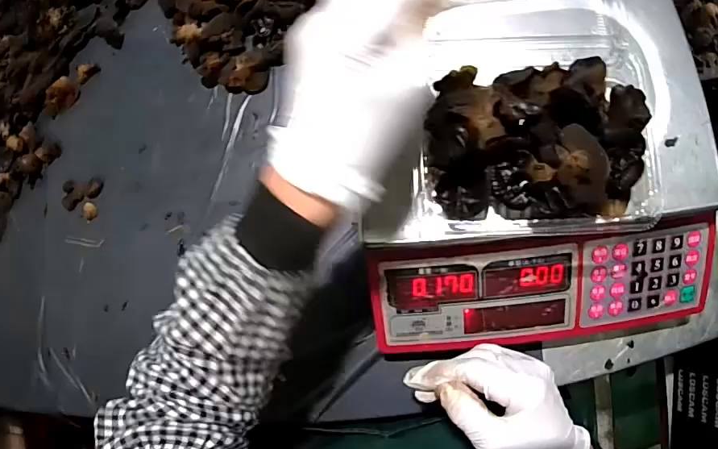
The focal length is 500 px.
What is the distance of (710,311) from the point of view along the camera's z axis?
39.4cm

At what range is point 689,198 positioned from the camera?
31.5cm

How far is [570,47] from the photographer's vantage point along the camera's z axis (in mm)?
339

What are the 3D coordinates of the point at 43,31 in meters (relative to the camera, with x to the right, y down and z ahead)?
(-0.454, -0.270, 0.568)

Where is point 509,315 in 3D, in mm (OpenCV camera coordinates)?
(123, 76, 388)

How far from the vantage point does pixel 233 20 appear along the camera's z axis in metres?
0.506

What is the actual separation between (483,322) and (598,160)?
6.48 inches

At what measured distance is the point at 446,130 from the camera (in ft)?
1.009

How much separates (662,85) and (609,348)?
23.5 cm

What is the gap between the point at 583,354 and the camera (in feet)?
1.347

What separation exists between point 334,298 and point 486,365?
0.186 meters

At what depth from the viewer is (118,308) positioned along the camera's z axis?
499 mm

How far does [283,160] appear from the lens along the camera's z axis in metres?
0.264

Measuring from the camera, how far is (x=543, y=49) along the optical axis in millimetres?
342

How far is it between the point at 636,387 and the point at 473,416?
0.986m

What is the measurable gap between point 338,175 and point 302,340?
25.2 centimetres

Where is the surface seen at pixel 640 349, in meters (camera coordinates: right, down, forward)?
(0.266, 0.124, 0.403)
